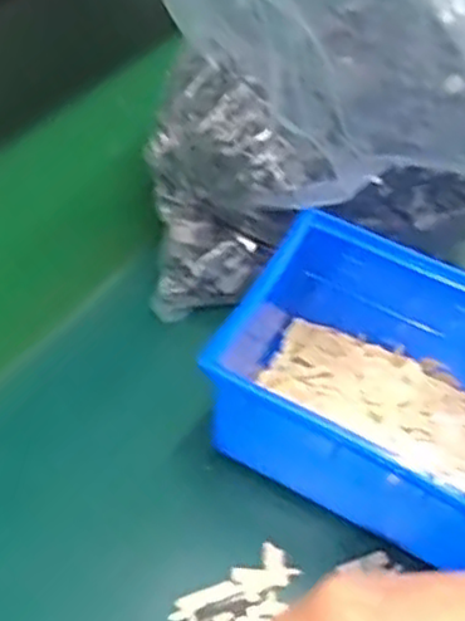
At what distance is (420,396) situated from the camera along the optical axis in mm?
399

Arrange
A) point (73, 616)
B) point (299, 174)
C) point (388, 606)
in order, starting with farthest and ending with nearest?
point (299, 174) > point (73, 616) > point (388, 606)

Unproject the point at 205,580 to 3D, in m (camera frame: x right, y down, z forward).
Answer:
(-0.011, 0.108, 0.349)

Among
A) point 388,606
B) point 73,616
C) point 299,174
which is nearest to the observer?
point 388,606

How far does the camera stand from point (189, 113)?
0.425 m

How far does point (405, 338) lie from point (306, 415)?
107mm

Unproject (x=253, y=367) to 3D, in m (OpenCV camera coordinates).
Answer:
(0.010, 0.027, 0.401)

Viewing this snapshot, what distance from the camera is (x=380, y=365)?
16.07 inches

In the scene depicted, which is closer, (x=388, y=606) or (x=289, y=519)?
(x=388, y=606)

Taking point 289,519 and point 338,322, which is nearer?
point 289,519

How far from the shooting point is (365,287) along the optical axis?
1.282 feet

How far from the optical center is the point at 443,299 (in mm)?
374

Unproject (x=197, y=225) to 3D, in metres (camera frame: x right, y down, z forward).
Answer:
(-0.018, -0.045, 0.426)

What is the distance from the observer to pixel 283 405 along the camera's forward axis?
12.39 inches

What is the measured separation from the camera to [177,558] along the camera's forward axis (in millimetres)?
353

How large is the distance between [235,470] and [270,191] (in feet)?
0.416

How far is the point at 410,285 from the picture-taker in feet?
1.238

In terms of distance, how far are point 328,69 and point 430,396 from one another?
0.561 ft

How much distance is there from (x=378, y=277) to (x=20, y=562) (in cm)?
19.7

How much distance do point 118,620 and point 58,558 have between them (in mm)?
35

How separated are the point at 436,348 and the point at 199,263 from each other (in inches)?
4.84

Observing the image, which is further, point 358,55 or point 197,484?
point 358,55

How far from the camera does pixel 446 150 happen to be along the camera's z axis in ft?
1.261
